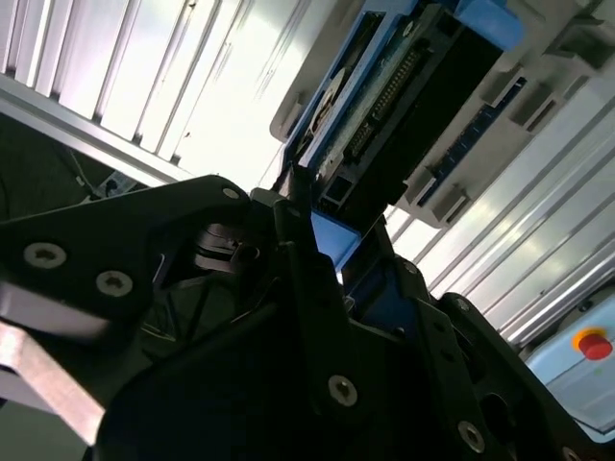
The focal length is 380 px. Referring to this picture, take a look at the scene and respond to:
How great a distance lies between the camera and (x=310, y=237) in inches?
4.17

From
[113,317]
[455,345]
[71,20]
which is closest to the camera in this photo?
[113,317]

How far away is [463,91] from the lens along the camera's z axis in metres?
0.110

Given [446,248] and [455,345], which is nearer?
[455,345]

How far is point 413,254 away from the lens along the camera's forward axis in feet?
1.404

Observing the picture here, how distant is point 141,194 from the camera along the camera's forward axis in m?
0.090

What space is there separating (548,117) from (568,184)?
10.2cm

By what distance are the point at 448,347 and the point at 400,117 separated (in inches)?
2.67

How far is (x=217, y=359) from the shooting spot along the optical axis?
6.7 cm

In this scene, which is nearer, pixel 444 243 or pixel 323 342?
pixel 323 342

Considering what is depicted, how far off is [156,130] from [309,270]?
33.0 cm

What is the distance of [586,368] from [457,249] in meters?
0.231

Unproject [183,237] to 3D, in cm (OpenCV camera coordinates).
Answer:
(-3.0, 0.2, 9.5)

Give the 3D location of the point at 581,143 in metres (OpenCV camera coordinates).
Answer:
(0.265, -0.082, 0.361)

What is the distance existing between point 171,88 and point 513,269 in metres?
0.411

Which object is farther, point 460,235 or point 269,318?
point 460,235

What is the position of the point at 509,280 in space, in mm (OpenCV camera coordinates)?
(239, 61, 443)

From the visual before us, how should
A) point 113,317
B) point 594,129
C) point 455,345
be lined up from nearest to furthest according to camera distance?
point 113,317, point 455,345, point 594,129

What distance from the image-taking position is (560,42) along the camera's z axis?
0.305 meters

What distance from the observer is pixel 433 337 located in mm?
88

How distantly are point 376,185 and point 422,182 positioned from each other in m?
0.256

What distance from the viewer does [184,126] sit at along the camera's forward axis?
363 millimetres

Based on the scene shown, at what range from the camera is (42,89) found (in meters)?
0.347
